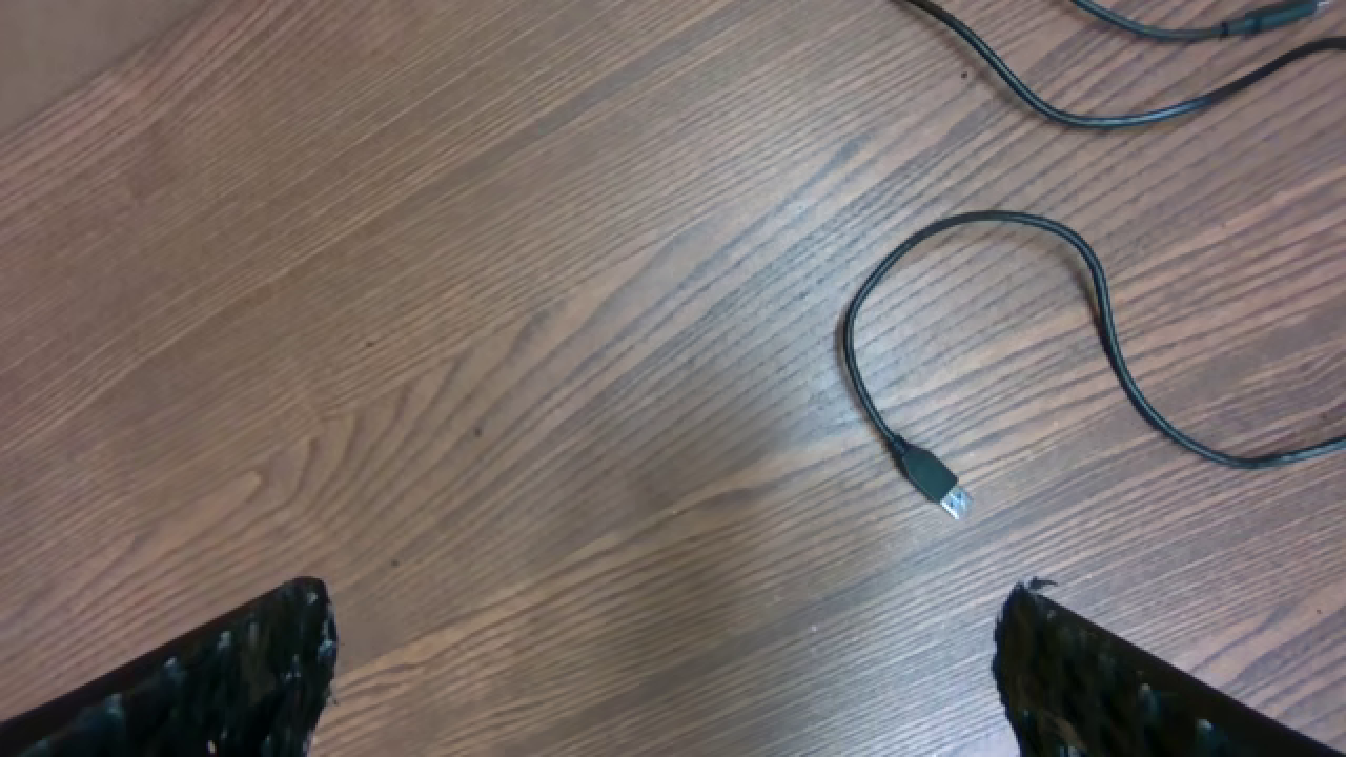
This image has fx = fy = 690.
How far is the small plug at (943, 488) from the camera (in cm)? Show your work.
Real size ≈ 4.2 cm
Edge pixels: (903, 449), (967, 512)
Size in pixels = sqrt((967 - 903)^2 + (512 - 449)^2) = 90 px
Depth = focal length * real size / size in pixels = 690 * 4.2 / 90 = 32.2 cm
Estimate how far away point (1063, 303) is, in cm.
32.2
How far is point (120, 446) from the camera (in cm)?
39.1
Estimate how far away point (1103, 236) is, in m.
0.320
